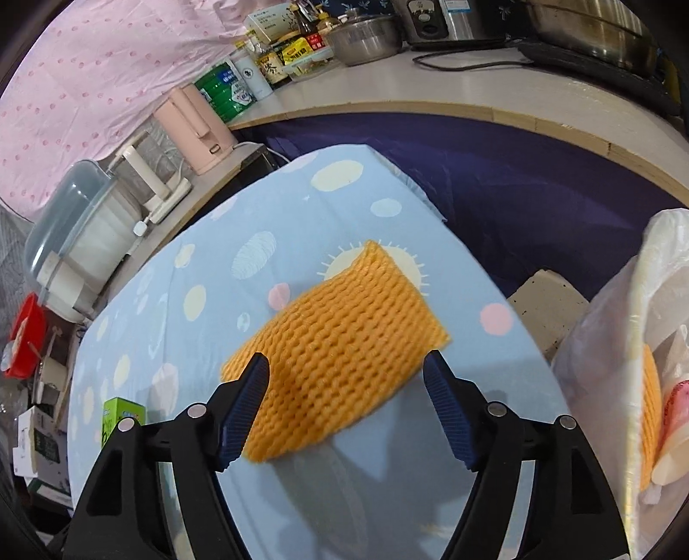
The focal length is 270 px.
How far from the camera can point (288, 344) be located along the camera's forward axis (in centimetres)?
13.7

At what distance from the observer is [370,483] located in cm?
10.4

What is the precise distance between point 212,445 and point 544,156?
0.39m

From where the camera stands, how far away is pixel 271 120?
43.8cm

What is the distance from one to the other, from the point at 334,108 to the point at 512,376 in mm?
377

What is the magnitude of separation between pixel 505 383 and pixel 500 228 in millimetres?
360

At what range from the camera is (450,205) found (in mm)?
432

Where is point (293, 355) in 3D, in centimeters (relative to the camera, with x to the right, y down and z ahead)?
(-2.8, 3.4, 13.4)

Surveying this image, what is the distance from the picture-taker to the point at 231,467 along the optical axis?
127 millimetres

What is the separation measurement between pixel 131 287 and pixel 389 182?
1.294 ft

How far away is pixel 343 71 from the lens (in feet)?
1.51

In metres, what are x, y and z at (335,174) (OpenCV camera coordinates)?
(-0.011, -0.115, 0.248)

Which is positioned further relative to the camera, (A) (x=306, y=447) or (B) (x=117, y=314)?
(B) (x=117, y=314)

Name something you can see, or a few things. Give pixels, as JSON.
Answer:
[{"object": "white trash bag", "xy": [637, 344]}, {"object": "orange foam fruit net", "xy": [344, 349]}, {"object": "plastic-covered dish rack", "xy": [82, 241]}]

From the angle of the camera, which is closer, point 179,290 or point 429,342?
point 429,342

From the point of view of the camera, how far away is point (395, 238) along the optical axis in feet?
0.59

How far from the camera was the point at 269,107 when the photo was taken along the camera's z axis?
0.49 m

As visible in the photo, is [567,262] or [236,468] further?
[567,262]
